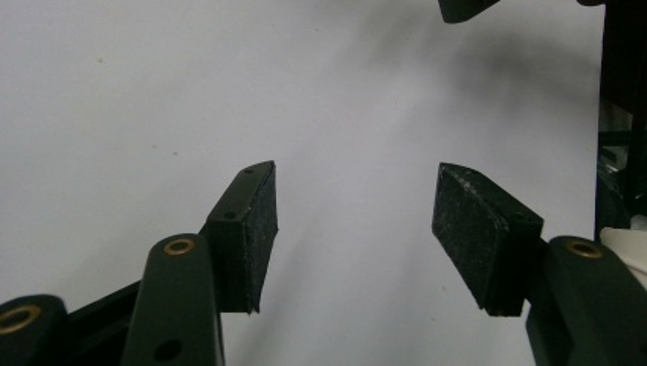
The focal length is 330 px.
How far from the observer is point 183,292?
5.7 centimetres

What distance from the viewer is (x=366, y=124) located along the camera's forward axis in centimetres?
21.0

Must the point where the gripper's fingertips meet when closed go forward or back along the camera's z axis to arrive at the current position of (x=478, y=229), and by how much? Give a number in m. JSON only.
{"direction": "back", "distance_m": 0.031}

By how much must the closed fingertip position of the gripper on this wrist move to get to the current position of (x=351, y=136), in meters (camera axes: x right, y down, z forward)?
(0.007, -0.030, 0.092)

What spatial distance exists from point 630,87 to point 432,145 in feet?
4.550

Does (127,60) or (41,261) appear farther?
(127,60)

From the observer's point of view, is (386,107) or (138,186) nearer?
(138,186)

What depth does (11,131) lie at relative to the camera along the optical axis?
0.515 ft

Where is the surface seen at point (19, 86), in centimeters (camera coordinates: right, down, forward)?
(-15.6, -5.0, 16.8)

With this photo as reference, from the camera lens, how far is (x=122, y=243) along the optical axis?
0.146 m

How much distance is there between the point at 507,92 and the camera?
257 mm

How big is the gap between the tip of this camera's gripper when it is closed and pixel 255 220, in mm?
42

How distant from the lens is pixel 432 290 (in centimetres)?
17.1

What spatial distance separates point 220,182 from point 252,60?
0.089 m

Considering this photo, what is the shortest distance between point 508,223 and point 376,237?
109 millimetres

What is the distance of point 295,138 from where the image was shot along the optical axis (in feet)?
0.632

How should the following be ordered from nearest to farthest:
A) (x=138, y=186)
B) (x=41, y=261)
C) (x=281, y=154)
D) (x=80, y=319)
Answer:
(x=80, y=319) → (x=41, y=261) → (x=138, y=186) → (x=281, y=154)

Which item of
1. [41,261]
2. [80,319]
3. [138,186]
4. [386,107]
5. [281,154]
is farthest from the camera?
[386,107]

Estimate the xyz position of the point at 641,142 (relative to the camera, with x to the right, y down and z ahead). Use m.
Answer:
(1.108, -0.141, 1.146)

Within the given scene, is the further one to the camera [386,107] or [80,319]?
[386,107]

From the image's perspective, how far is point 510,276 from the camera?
7.5 centimetres

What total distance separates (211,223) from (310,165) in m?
0.119

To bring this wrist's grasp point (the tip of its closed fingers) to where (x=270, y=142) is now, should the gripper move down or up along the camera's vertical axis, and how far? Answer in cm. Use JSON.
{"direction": "up", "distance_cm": 2.5}

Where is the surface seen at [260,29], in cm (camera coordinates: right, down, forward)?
(-4.3, -10.5, 22.6)

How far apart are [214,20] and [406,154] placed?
0.155m

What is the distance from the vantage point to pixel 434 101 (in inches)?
9.21

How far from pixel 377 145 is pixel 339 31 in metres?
0.099
